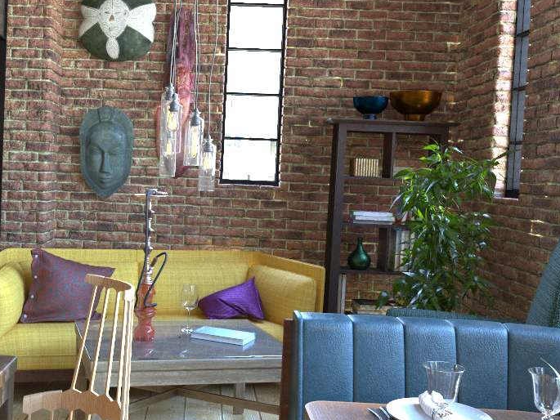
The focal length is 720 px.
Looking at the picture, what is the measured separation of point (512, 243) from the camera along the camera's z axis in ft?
13.4

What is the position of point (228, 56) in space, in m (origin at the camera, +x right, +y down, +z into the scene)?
(-0.36, -1.07, 5.03)

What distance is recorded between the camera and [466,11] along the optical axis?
4.91m

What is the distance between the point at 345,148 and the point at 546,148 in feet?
4.23

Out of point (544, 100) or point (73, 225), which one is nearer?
point (544, 100)

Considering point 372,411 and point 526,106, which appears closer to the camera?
point 372,411

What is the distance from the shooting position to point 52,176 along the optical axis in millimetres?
4643

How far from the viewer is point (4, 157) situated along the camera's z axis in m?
4.42

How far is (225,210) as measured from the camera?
4.95 m

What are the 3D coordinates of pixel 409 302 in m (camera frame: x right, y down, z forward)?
(0.67, 0.48, 3.90)

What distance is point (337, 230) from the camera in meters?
4.69

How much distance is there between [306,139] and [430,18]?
3.79 feet

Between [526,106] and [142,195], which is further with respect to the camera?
[526,106]

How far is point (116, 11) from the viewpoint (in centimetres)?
466

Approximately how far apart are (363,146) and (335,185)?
1.23 ft

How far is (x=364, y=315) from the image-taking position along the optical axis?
2.58m

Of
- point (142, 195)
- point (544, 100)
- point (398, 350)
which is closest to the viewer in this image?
point (398, 350)

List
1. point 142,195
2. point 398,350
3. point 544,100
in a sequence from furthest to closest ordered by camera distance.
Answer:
point 544,100 > point 142,195 > point 398,350

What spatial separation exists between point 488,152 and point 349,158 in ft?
3.10

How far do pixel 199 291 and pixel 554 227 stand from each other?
6.92 feet

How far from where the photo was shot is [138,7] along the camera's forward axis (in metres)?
4.69

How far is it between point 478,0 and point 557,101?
1299 millimetres

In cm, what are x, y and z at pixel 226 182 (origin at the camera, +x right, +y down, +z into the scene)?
(-38, -19, 503)
